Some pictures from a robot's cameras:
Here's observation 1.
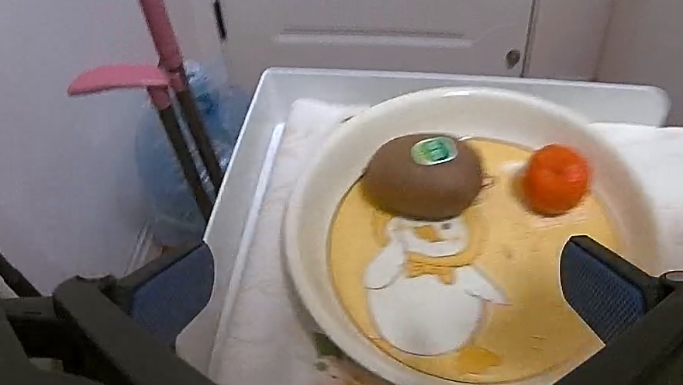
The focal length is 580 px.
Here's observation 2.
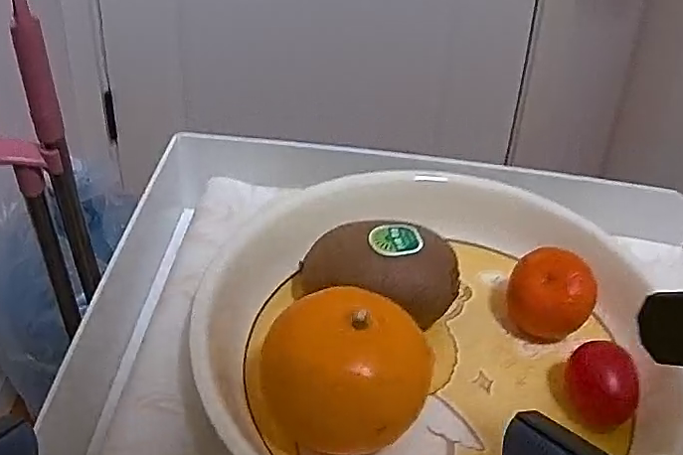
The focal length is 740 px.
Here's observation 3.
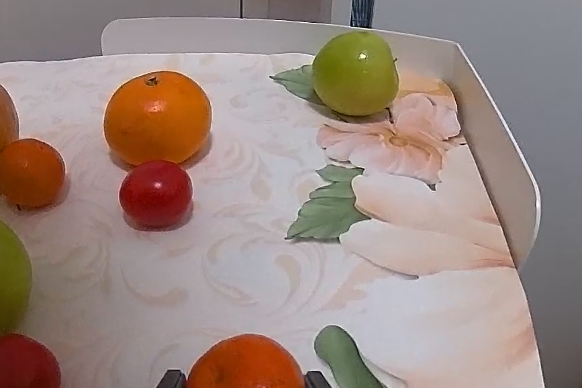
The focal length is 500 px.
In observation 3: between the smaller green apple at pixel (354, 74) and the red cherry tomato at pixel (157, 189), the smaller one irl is the red cherry tomato.
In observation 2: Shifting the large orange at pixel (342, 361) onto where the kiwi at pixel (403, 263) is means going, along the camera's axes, 1 inch to the right, 1 inch up and 2 inches forward.
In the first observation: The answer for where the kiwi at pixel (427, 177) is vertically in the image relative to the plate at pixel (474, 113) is down.
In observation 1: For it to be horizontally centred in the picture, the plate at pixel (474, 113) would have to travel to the left.
